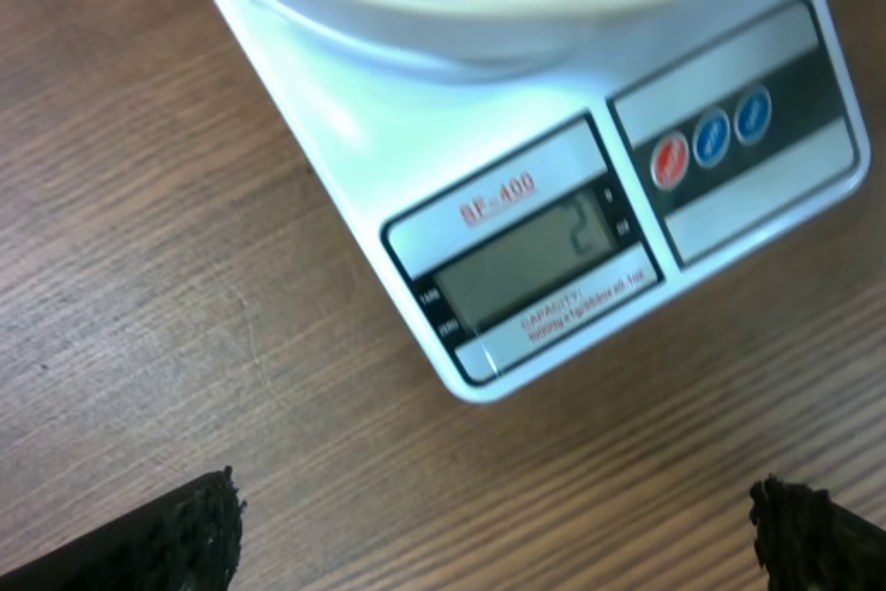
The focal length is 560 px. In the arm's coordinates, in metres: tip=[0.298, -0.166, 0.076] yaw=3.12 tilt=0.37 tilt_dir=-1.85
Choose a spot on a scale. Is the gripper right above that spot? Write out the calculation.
Scale: pixel (545, 241)
Going straight down, the gripper lands at: (485, 400)
Offset right in the picture ≈ 0.016 m
Offset up in the picture ≈ 0.047 m
Picture right, in the arm's axes = (cos(yaw), sin(yaw)) = (cos(3.12), sin(3.12)) = (-1.000, 0.022)
Picture up, in the arm's axes = (-sin(yaw), cos(yaw)) = (-0.022, -1.000)
Move = offset right × picture right + offset up × picture up = 0.016 × (-1.000, 0.022) + 0.047 × (-0.022, -1.000) = (-0.017, -0.047) m
Goal = tip + move = (0.298, -0.166) + (-0.017, -0.047) = (0.281, -0.213) m
Distance to move = √((-0.017)² + (-0.047)²) = 0.050 m
Lined up (within 0.02 m)? 0.050 ≥ 0.02, so no
